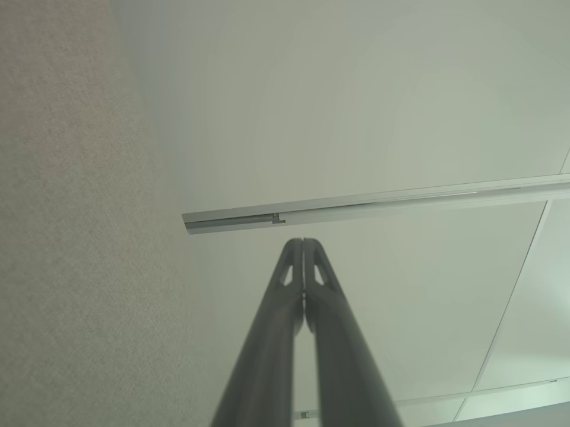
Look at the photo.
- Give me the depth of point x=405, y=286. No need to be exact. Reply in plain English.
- The range from the camera to point x=405, y=286 is 91cm.
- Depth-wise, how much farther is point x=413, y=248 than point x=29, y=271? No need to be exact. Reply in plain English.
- From the viewpoint, point x=413, y=248 is farther than point x=29, y=271 by approximately 67cm.
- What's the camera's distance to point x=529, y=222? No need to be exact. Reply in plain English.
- The z-distance from the camera to point x=529, y=222 is 81cm.
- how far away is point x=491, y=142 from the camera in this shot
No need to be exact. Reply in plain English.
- The depth of point x=491, y=142 is 69cm.
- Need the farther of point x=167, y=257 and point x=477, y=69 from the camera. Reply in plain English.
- Given point x=167, y=257 and point x=477, y=69, the farther one from the lens is point x=477, y=69.
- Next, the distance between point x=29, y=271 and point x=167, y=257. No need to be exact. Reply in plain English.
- The vector from point x=29, y=271 to point x=167, y=257 has a length of 18cm.
